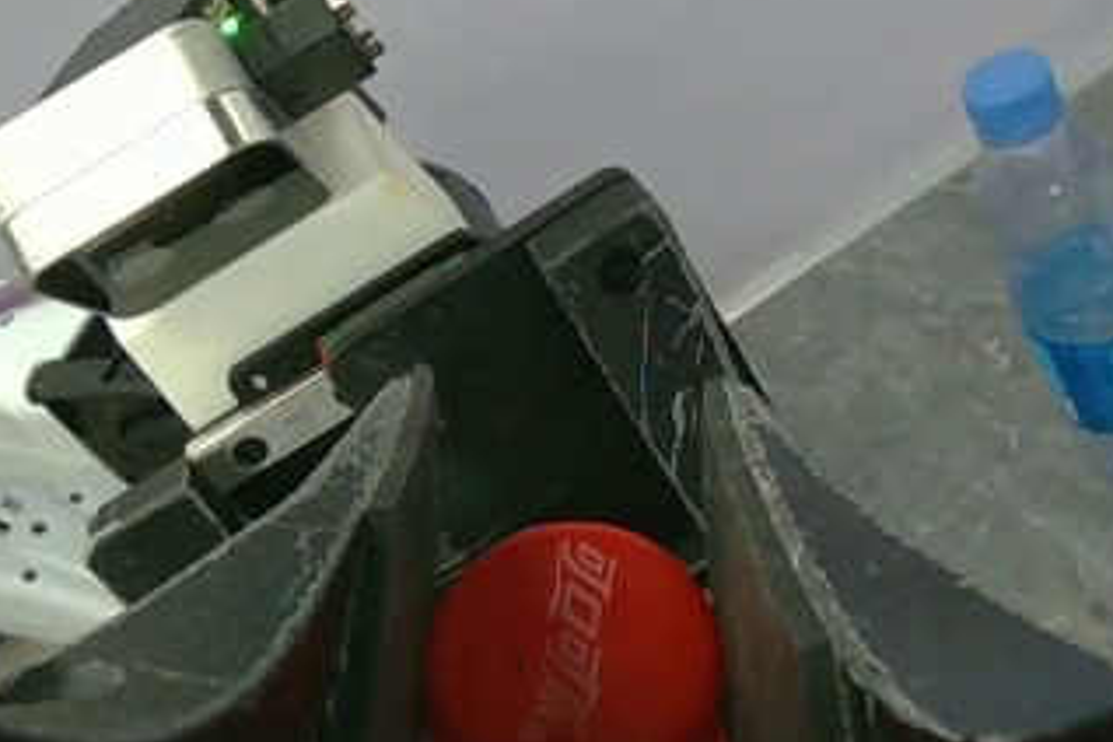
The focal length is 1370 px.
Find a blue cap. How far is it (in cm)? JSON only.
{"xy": [1009, 92], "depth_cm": 48.3}
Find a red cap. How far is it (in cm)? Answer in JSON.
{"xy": [575, 677], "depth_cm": 12.0}
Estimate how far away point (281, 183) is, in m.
0.215
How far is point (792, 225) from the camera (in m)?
0.876
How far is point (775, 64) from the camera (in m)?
0.812
